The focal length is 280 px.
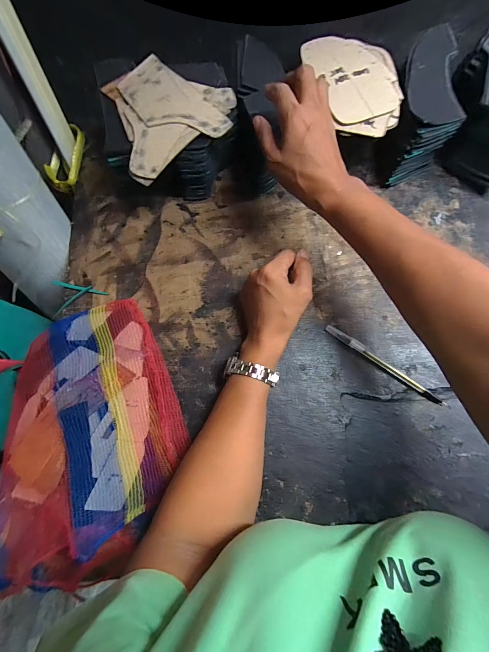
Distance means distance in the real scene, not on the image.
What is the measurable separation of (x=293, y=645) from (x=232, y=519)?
0.12m

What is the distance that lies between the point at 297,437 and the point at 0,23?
0.56 m

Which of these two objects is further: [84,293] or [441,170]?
[441,170]

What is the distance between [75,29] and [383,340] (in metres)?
0.57

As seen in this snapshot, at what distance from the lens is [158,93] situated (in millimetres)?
349

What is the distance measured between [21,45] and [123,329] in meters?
0.36

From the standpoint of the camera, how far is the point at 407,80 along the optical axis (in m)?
0.38

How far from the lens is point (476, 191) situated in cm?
41.7

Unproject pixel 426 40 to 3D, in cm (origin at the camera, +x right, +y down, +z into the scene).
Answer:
(24.7, -38.7, 38.1)

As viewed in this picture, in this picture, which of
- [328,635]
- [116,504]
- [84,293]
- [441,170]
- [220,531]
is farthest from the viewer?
[441,170]

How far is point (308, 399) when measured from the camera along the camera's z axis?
334mm

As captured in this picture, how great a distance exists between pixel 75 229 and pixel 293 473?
1.422 feet

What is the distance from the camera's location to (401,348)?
0.35 metres

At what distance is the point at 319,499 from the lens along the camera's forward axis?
0.30 metres

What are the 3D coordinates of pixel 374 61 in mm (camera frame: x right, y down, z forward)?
(172, -351, 372)

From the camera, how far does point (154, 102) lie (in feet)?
1.13

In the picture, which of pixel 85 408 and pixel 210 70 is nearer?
pixel 85 408

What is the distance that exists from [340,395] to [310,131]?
0.920 ft

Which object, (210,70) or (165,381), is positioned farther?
(210,70)

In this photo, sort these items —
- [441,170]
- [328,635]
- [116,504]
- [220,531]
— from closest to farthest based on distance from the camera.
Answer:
[328,635] < [220,531] < [116,504] < [441,170]

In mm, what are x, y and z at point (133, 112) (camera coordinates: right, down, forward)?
(-136, -261, 343)

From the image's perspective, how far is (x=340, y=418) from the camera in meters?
0.33

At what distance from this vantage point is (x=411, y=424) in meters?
0.33
